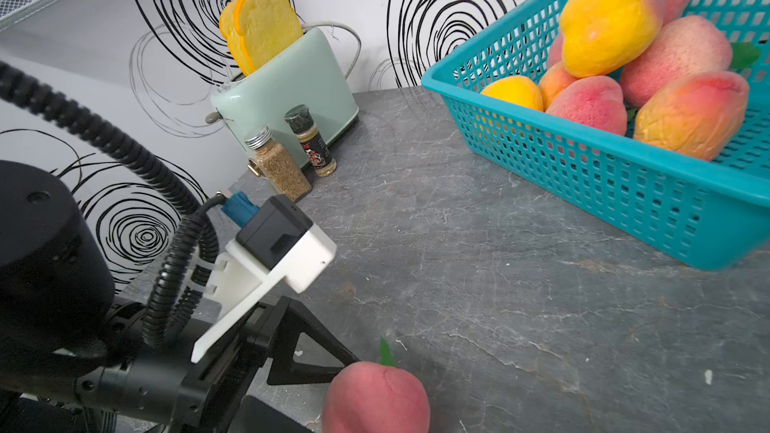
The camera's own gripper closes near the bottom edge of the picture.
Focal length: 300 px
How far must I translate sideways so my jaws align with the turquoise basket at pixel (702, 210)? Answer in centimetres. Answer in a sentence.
My estimate is 18.6 centimeters to the right.
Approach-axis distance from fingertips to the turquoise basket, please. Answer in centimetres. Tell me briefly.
Around 10.6 centimeters forward.
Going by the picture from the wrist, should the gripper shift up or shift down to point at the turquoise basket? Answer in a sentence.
Head up to aim at the turquoise basket.
